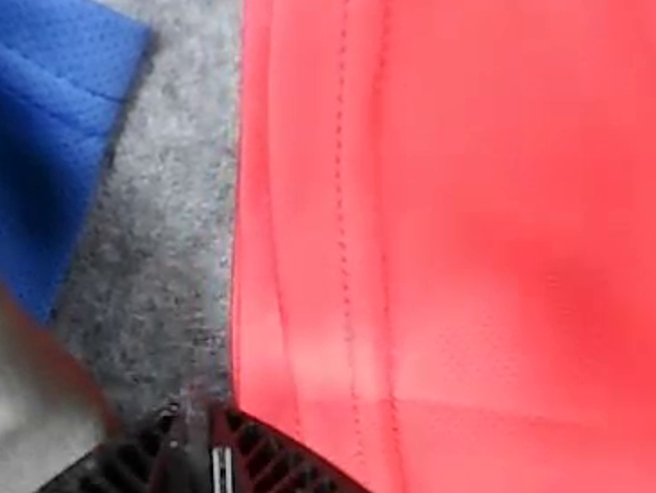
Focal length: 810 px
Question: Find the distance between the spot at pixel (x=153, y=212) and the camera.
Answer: 13.4 cm

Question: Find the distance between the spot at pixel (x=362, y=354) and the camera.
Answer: 14.6 cm

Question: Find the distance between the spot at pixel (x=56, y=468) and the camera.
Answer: 10.3 cm

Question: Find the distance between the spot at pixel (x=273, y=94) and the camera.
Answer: 13.1 cm

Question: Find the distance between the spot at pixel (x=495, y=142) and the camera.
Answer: 14.2 cm

